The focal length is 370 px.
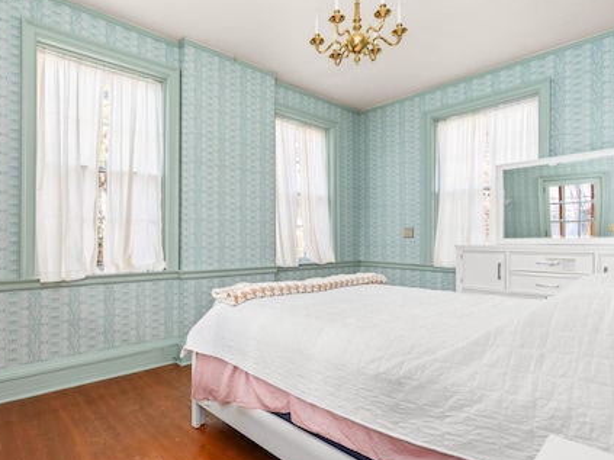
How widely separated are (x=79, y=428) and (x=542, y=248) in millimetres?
3719

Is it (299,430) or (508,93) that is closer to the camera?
(299,430)

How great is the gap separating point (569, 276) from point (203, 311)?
306cm

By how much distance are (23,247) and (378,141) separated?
4.11 metres

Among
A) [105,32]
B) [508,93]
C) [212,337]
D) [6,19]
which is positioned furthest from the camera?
[508,93]

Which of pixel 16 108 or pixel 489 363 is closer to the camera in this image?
pixel 489 363

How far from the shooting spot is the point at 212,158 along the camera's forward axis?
3.36 m

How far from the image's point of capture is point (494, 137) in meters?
4.13

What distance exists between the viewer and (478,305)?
214 centimetres

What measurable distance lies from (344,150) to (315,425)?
157 inches

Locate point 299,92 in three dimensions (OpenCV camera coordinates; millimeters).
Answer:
(-122, -1619, 4393)

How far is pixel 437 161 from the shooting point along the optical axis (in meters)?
4.55

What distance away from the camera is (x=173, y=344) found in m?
3.06

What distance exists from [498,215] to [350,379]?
3.22 m

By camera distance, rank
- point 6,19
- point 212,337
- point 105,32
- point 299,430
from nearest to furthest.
1. point 299,430
2. point 212,337
3. point 6,19
4. point 105,32

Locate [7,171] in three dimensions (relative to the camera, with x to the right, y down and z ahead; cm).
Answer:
(-201, -39, 224)

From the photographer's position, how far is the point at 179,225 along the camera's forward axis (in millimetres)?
3149

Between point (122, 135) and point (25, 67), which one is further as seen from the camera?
point (122, 135)

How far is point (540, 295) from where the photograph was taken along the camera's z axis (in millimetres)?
3461

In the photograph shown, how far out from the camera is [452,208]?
14.4 feet

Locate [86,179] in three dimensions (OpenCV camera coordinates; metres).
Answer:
(-1.70, -0.39, 2.63)

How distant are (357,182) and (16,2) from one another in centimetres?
399

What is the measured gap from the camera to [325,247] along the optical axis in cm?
465
